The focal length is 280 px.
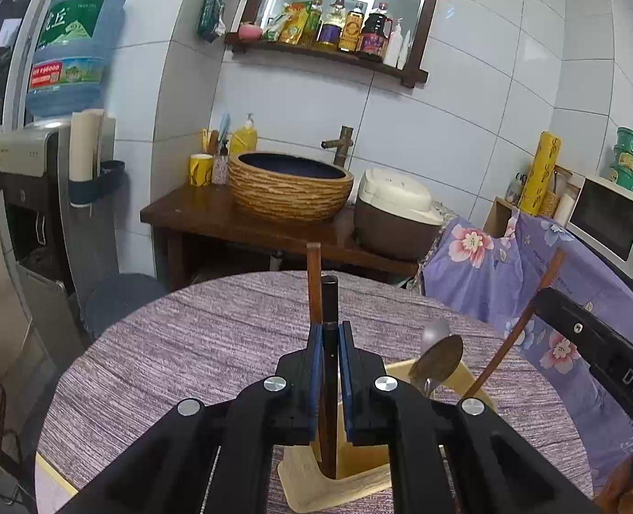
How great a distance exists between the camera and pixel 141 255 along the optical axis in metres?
0.80

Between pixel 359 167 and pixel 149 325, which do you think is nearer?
pixel 149 325

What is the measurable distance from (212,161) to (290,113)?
34.8 centimetres

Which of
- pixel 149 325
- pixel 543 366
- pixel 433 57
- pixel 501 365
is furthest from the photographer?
pixel 433 57

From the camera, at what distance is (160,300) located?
0.39 meters

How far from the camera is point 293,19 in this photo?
72.0 cm

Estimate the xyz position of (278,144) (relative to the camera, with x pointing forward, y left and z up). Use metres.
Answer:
(1.021, 0.152, 0.438)

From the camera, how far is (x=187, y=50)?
0.61m

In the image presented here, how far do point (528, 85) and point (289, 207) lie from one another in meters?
1.21

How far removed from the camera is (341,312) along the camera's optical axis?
468 mm

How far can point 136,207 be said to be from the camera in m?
0.73

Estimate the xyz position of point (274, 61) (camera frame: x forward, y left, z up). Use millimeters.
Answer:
(867, 169, 743)

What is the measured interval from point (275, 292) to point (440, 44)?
1107 mm

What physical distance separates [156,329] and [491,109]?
4.357 feet

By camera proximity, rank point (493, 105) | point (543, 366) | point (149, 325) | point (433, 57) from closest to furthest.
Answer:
1. point (149, 325)
2. point (543, 366)
3. point (433, 57)
4. point (493, 105)

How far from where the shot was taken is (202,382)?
29.2cm

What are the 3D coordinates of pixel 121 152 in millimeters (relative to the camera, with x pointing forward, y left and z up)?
(647, 588, 312)

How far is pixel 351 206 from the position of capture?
99.9cm

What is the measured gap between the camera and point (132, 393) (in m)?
0.24

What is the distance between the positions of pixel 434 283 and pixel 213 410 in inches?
28.66

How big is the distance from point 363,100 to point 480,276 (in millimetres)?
750

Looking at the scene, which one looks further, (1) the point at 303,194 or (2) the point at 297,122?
(2) the point at 297,122

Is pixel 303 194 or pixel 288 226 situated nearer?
pixel 303 194
